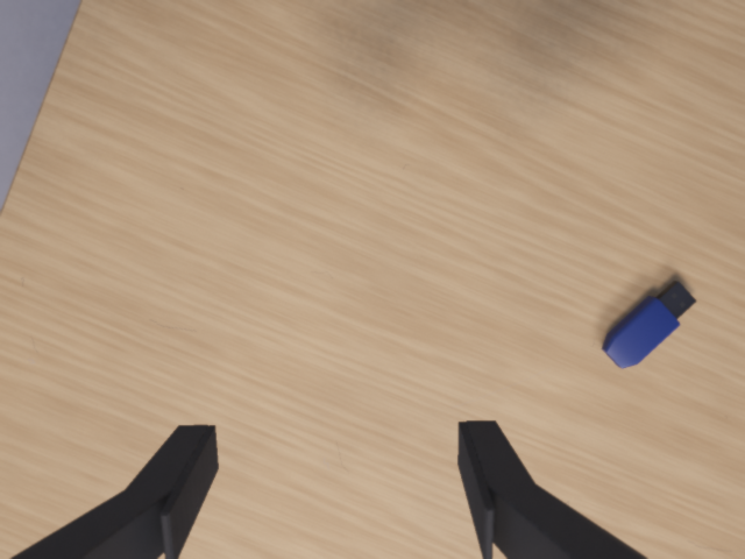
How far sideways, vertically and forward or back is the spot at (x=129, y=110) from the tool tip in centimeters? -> Left 9.5 cm / up 6.9 cm / forward 16.4 cm
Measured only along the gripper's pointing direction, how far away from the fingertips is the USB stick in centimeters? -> About 14.2 cm
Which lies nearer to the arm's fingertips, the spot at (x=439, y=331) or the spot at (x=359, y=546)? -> The spot at (x=439, y=331)
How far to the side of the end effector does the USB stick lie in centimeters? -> Right 12.4 cm
